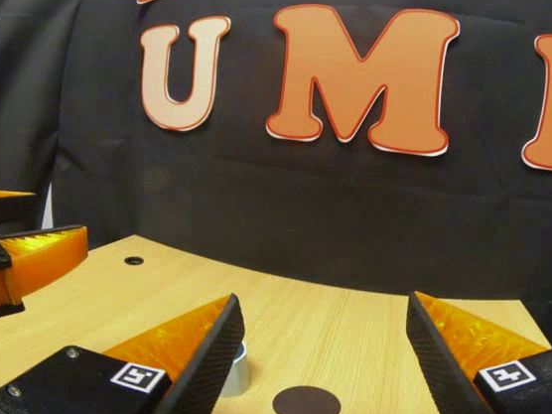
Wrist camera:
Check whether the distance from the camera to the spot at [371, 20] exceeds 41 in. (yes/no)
No.

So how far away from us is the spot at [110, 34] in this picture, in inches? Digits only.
31.1

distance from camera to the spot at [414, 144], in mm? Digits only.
542

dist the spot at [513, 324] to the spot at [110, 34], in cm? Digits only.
137.3

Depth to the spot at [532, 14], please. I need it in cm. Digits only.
34.0

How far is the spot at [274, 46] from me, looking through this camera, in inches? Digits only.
23.7

